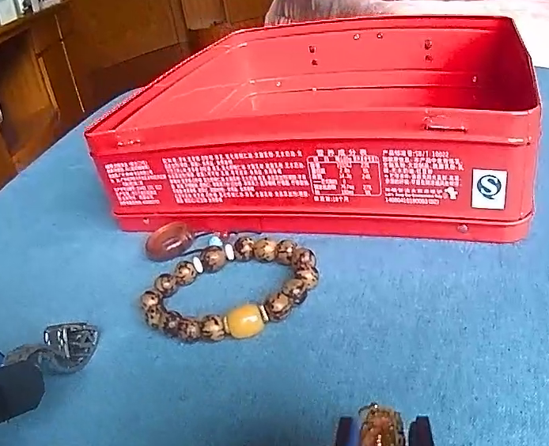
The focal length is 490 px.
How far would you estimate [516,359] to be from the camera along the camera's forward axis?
6.20 inches

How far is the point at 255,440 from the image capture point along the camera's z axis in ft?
0.513

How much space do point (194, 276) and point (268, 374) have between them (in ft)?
0.244

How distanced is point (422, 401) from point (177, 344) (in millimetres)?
108

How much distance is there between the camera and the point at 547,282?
0.610 ft

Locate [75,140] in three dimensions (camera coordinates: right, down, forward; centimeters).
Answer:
(-22.4, -9.8, 50.8)

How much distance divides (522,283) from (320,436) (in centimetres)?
11.0

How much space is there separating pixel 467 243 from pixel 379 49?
0.804ft

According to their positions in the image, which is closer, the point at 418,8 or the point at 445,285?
the point at 445,285

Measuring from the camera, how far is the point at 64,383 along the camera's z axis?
20.4 cm

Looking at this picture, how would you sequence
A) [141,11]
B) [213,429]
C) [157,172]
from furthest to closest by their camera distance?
[141,11] → [157,172] → [213,429]

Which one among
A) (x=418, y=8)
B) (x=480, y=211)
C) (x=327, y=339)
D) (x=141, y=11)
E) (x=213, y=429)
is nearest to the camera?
(x=213, y=429)

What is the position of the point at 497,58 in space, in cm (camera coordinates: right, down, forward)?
(17.5, -14.5, 35.9)

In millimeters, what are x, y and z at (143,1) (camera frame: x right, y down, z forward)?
(-1131, -1816, 3584)

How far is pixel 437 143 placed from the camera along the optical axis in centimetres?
19.9

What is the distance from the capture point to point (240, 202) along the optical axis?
0.256 meters

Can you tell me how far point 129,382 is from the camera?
7.66 inches

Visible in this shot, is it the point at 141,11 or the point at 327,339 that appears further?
the point at 141,11

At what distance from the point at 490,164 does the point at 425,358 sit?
0.089 m

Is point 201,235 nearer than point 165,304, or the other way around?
point 165,304

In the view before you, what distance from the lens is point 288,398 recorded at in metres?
0.169

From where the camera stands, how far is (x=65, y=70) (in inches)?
83.89
